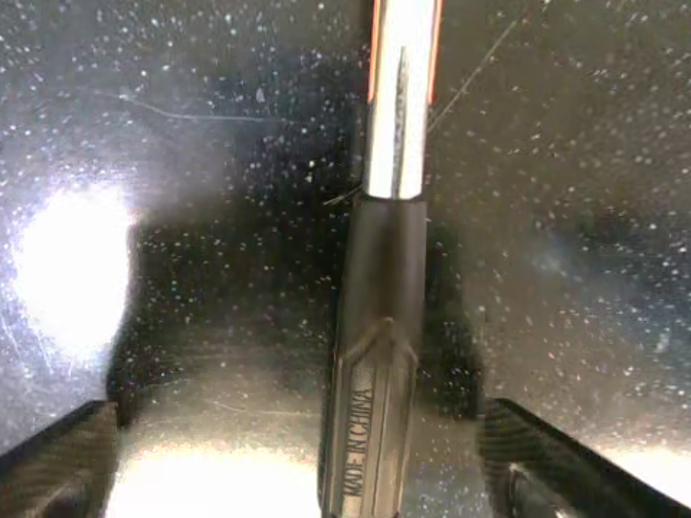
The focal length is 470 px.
Q: Based on the wrist camera image, which vertical direction must the end effector shift to point directly at the hammer near [376, 288]? Reply in plain English.
Up, as the camera sees it.
left or right of the jaws: the hammer near [376, 288]
Reply in plain English.
My answer: right.
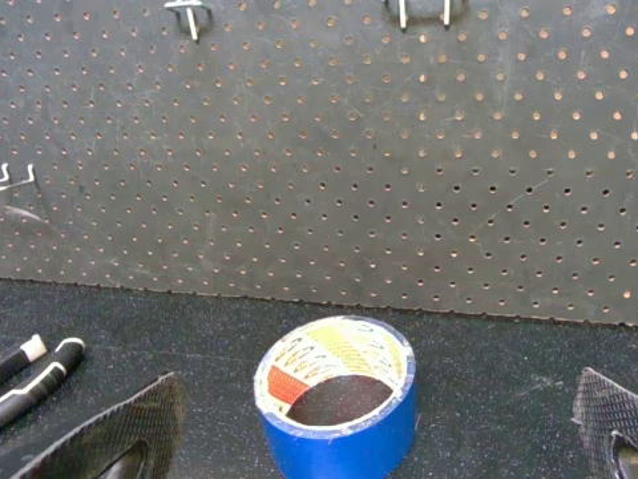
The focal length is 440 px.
Q: Based on the wrist camera image, which vertical direction must the end effector shift to point directly at the tape roll near [338, 439]? Reply in plain English.
Down, as the camera sees it.
left or right of the jaws: the tape roll near [338, 439]
Reply in plain English.
My answer: left.
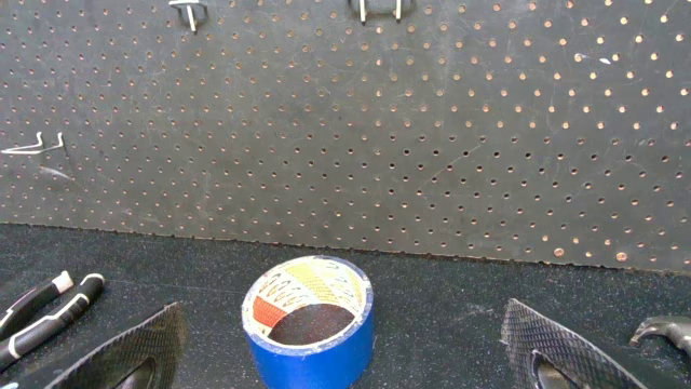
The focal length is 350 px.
Q: Based on the wrist camera image, which vertical direction must the end effector shift to point directly at the tape near [310, 322]? Reply in plain English.
Down, as the camera sees it.
left or right of the jaws: the tape near [310, 322]
Reply in plain English.
My answer: left.
